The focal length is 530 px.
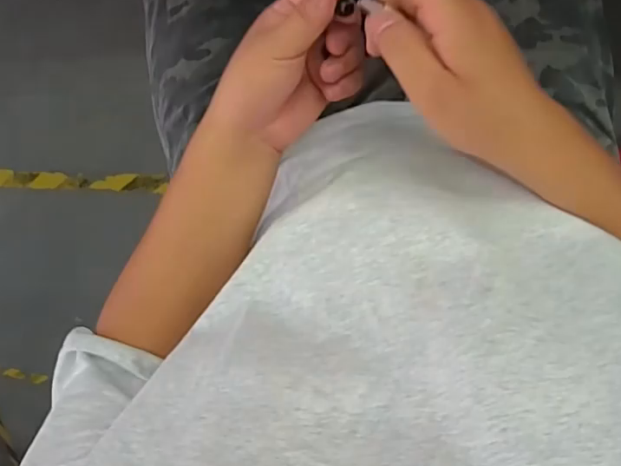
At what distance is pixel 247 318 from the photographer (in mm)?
341

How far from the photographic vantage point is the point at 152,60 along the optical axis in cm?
54.0

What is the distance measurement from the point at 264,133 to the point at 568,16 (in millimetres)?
337

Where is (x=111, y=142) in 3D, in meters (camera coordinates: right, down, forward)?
(-0.465, -0.205, 1.171)

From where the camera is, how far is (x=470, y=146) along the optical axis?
28.8 centimetres

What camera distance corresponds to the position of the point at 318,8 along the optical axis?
1.013 ft

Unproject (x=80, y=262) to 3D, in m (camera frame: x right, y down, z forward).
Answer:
(-0.591, 0.078, 1.275)

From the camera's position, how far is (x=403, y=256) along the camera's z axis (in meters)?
0.318

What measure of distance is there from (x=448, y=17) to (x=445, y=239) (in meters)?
0.131

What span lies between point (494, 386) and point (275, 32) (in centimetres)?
25.0

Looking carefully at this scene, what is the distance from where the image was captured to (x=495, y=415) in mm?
220

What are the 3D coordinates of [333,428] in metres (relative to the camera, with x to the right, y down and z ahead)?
(0.010, 0.094, 0.245)

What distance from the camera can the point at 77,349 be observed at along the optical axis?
1.232ft

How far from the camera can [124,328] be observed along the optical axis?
386 mm

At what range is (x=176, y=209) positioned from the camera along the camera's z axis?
36.4 centimetres
